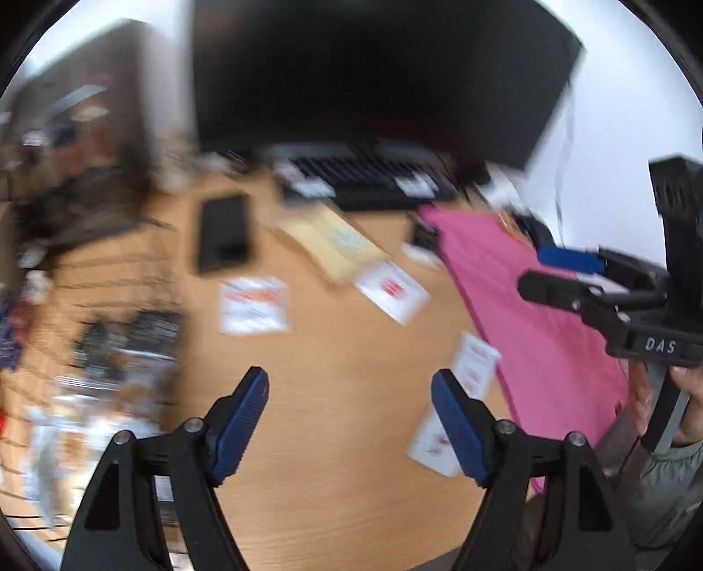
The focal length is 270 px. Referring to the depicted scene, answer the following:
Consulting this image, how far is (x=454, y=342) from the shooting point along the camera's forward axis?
275 millimetres

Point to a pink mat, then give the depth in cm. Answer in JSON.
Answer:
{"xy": [527, 316], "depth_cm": 31.1}

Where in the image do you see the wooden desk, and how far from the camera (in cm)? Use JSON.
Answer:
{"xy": [333, 395], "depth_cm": 22.6}

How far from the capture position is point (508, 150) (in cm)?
34.8

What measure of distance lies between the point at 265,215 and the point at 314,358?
214 millimetres

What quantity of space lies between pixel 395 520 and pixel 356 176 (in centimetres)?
43.5

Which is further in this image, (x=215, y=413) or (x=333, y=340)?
(x=333, y=340)

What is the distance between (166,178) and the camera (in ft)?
1.068

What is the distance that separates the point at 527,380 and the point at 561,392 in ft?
0.224

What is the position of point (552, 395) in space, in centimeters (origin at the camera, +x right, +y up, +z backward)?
(25.2, -11.9, -24.7)

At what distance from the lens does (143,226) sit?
305 millimetres

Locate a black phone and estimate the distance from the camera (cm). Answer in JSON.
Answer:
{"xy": [221, 232], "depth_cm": 30.3}

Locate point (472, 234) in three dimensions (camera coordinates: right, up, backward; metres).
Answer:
(0.198, 0.102, -0.391)

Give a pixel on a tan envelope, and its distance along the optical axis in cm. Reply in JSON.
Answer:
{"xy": [333, 242], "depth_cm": 30.5}

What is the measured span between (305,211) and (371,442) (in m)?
0.275

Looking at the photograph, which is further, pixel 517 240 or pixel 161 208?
pixel 517 240

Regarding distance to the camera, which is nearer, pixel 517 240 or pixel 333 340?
pixel 333 340

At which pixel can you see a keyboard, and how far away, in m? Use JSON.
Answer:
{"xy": [374, 175], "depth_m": 0.397}

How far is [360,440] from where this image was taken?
0.675 ft

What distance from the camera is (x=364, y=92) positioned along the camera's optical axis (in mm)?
243

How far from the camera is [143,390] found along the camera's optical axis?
0.153m

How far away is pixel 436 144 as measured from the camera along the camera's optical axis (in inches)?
12.78

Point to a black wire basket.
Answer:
(88, 343)
